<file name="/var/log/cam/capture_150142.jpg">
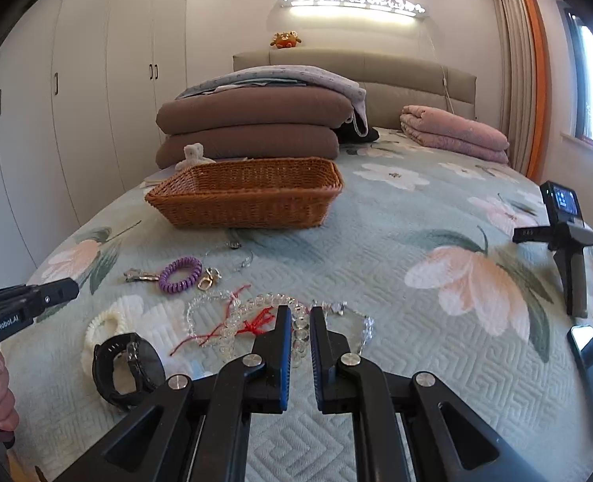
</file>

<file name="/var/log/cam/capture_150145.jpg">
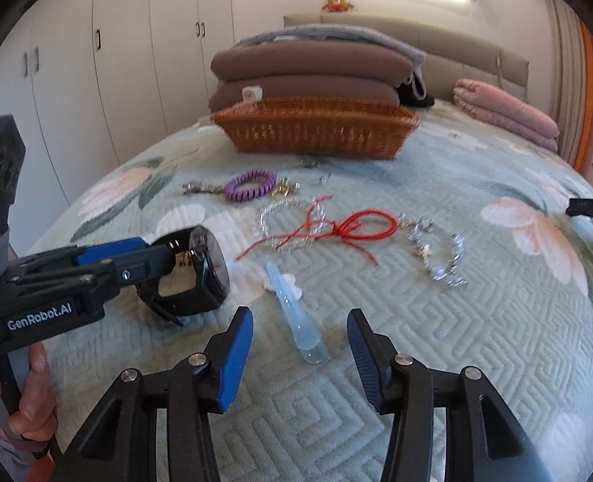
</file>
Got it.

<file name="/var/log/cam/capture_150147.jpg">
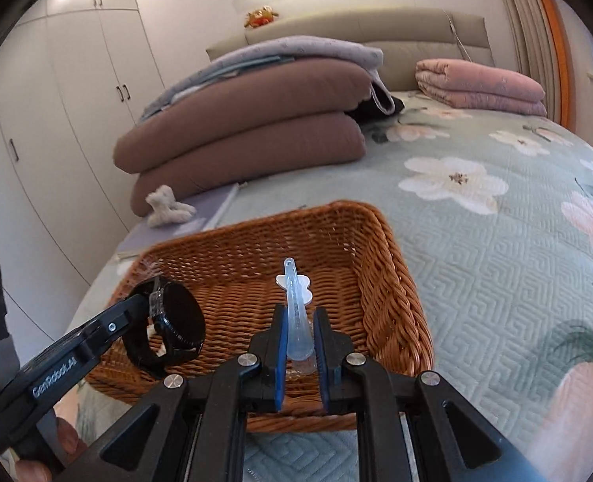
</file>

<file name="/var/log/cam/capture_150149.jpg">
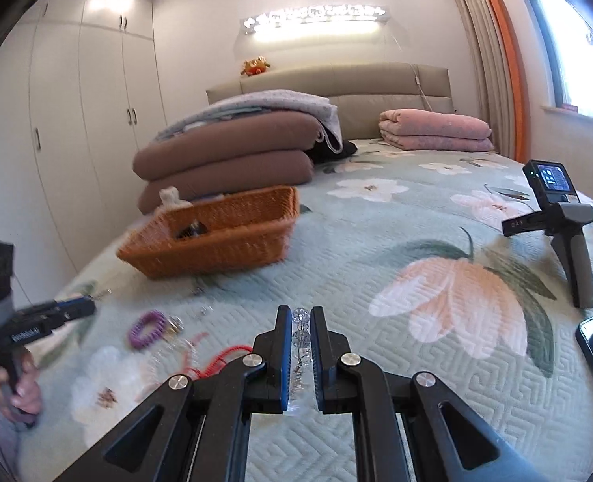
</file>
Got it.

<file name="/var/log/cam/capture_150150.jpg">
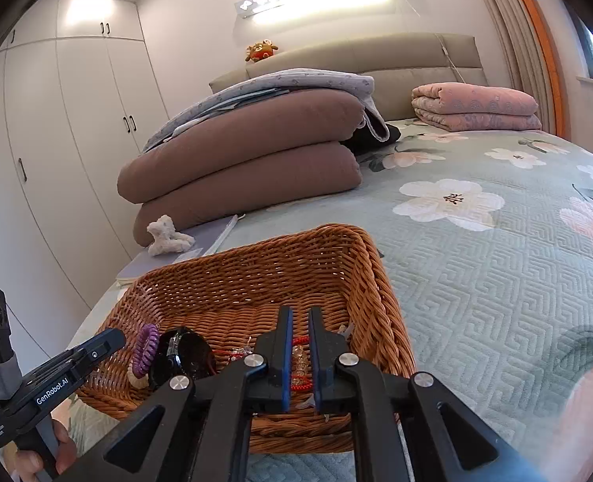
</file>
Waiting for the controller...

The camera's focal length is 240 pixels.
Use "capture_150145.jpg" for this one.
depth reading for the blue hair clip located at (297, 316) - 5.1 inches
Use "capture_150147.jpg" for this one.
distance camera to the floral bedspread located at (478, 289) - 6.9 inches
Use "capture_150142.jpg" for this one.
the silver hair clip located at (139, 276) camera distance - 9.9 inches
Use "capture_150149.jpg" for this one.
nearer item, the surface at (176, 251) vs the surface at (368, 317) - the surface at (368, 317)
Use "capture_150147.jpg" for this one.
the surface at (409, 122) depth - 24.6 inches
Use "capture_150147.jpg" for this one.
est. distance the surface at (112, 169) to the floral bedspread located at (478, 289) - 61.7 inches
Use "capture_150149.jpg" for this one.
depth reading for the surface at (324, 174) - 30.1 inches
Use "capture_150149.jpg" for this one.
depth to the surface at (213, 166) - 26.9 inches
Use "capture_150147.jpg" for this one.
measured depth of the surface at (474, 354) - 5.2 inches
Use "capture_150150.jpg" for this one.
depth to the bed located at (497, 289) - 6.5 inches
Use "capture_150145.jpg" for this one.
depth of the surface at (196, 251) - 5.0 inches
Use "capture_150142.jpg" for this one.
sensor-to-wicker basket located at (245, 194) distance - 11.2 inches
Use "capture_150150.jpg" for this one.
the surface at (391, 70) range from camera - 45.0 inches
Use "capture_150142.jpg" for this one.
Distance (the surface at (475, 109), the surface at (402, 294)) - 83.6 inches
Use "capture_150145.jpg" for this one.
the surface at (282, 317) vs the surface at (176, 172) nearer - the surface at (282, 317)
